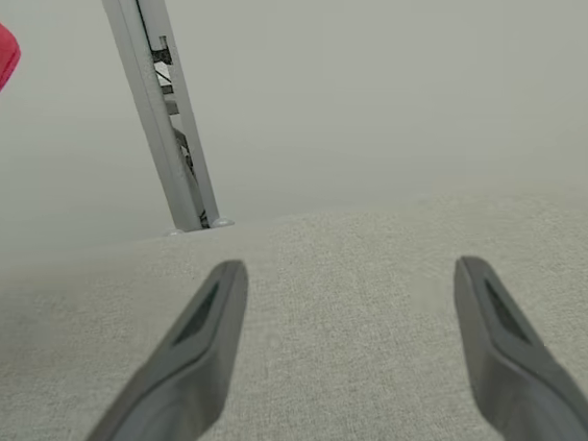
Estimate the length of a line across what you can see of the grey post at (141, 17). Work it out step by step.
True size ≈ 7.0 cm
Opposite edges: (111, 26), (167, 11)
Size in pixels = √((167 - 111)² + (26 - 11)²) = 58 px
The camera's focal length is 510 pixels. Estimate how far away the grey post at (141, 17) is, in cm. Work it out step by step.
Distance = focal length × true size / size in pixels = 510 × 7.0 / 58 = 61.6 cm
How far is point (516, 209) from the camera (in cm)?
43.5
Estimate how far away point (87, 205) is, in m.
0.710
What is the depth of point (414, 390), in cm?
25.7
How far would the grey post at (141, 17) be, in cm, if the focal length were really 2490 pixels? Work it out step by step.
Distance = focal length × true size / size in pixels = 2490 × 7.0 / 58 = 300.5 cm
